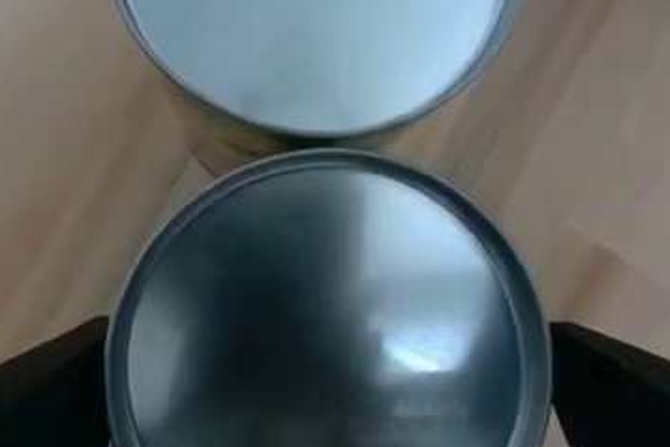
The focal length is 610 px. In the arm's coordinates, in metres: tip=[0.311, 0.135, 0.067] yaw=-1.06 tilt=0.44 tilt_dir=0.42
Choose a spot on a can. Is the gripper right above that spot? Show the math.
Can: pixel (319, 14)
Going straight down, the gripper lands at: (349, 354)
Gap right in the image ~ -0.007 m
Gap up in the image ~ 0.050 m
Image right, in the arm's axes = (cos(yaw), sin(yaw)) = (cos(-1.06), sin(-1.06)) = (0.489, -0.872)
Image up, in the arm's axes = (-sin(yaw), cos(yaw)) = (0.872, 0.489)
Move = gap right * image right + gap up * image up = -0.007 * (0.489, -0.872) + 0.050 * (0.872, 0.489) = (0.040, 0.031) m
Goal = tip + move = (0.311, 0.135) + (0.040, 0.031) = (0.351, 0.166) m
Distance to move = sqrt(0.040**2 + 0.031**2) = 0.051 m
Lined up (within 0.02 m)? 0.051 >= 0.02, so no
